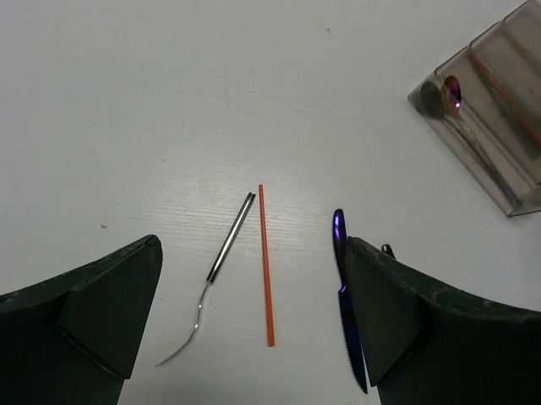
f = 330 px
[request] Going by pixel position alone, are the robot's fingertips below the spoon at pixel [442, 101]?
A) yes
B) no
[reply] A)
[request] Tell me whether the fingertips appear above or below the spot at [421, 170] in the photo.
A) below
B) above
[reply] A)
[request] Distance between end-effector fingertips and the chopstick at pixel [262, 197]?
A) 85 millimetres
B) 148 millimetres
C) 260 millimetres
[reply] C)
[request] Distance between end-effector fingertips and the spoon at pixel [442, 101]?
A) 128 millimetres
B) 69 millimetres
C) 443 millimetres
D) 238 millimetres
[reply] C)
